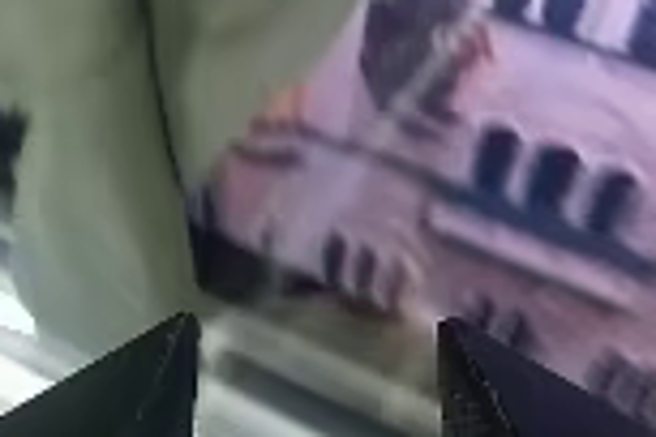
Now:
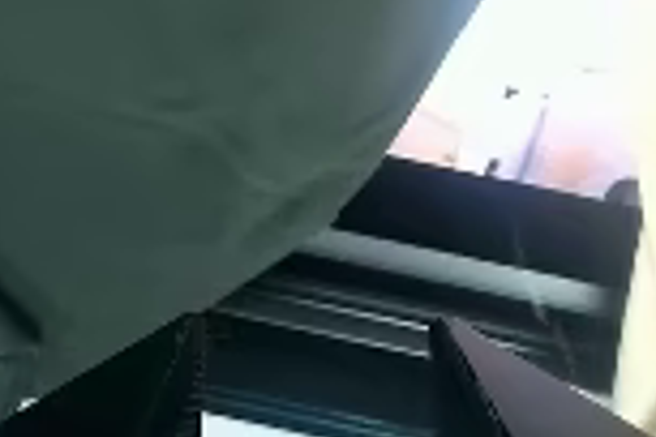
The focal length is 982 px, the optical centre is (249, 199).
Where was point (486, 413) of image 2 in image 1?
on the gripper
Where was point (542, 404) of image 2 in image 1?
on the gripper
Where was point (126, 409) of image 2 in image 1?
on the gripper
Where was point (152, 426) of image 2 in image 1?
on the gripper
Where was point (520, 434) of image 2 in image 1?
on the gripper
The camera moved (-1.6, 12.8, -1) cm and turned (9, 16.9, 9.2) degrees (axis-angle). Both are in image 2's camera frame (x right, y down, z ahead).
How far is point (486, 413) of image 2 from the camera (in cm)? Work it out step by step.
In image 1: it moves with the camera, so can't triangulate
Depth by eye ≈ 13.7 cm
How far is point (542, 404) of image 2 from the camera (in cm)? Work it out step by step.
In image 1: it moves with the camera, so can't triangulate
Depth by eye ≈ 12.7 cm
